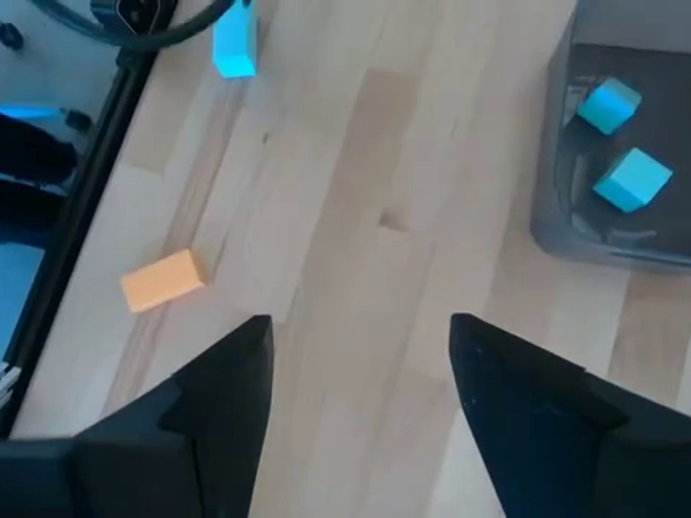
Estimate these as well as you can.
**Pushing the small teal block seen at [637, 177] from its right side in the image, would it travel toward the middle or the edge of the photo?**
the middle

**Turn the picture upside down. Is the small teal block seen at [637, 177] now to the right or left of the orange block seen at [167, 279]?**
left

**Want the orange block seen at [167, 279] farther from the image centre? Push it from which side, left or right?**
right

